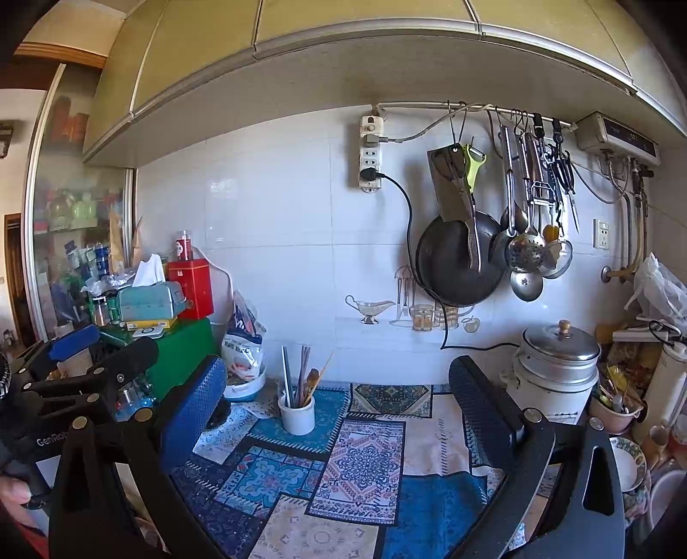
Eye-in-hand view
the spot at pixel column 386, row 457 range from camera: 0.516 m
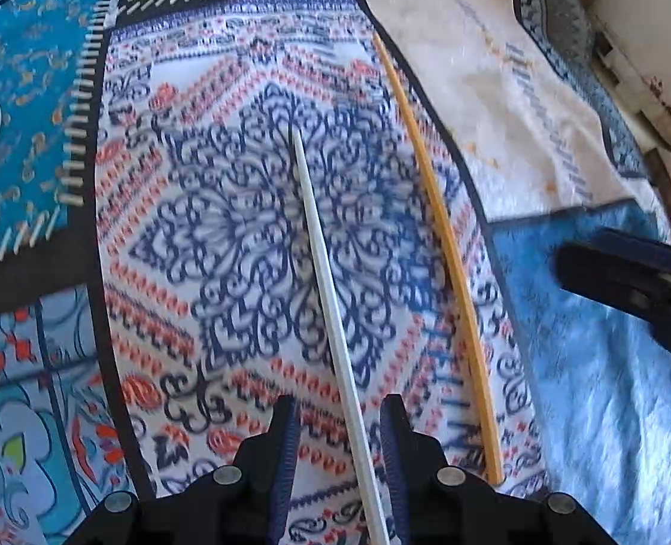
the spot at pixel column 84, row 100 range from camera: 0.148 m
